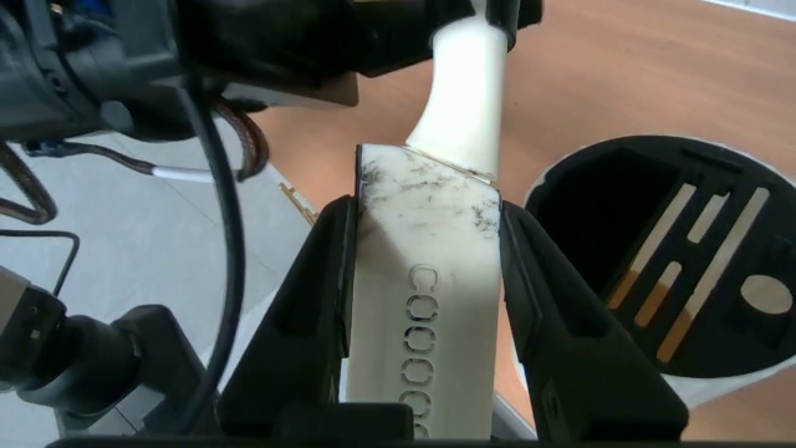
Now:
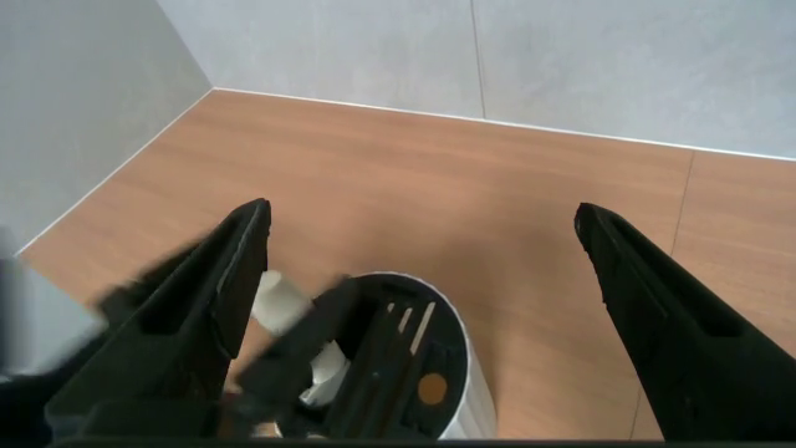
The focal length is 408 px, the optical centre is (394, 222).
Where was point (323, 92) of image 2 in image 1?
out of view
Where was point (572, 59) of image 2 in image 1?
out of view
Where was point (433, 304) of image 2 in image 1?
[765, 192]
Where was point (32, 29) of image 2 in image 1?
out of view
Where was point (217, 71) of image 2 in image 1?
out of view
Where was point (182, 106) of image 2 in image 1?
out of view
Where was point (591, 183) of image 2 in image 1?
out of view
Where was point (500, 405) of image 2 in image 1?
hidden
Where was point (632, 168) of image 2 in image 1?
out of view
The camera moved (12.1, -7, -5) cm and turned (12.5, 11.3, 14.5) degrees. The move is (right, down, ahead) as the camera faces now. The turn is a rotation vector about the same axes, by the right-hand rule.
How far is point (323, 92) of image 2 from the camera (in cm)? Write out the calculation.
In image 1: out of view, so can't triangulate
Depth by eye ≈ 93.0 cm
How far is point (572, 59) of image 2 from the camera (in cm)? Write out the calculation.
In image 1: out of view, so can't triangulate
Depth by eye ≈ 57.8 cm
